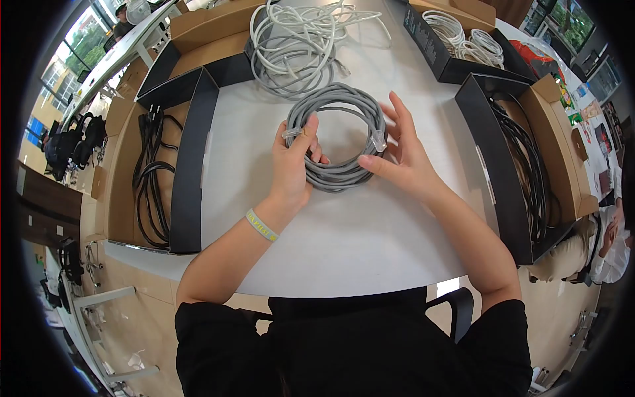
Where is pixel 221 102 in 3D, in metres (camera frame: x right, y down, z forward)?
(-0.213, -0.164, 0.348)

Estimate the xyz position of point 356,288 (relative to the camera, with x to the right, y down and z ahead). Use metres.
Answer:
(0.041, 0.151, 0.264)

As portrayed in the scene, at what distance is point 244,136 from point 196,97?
0.12 meters

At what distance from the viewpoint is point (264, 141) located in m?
0.32

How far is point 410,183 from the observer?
216 millimetres

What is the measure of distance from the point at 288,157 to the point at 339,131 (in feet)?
0.41

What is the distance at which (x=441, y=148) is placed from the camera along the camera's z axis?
0.30 meters

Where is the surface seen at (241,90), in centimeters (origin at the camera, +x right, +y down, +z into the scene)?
(-17.5, -19.0, 35.5)

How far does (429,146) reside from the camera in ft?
1.01

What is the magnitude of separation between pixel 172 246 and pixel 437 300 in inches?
24.82

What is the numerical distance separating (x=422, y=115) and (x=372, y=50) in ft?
0.61

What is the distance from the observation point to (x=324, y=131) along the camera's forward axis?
32.0 centimetres

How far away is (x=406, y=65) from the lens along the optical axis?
35.3 centimetres

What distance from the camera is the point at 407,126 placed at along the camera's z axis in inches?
8.98

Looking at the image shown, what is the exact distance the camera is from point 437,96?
33.1 centimetres

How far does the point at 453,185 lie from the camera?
0.29 meters

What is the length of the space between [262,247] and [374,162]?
0.17 m

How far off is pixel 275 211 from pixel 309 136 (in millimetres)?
99
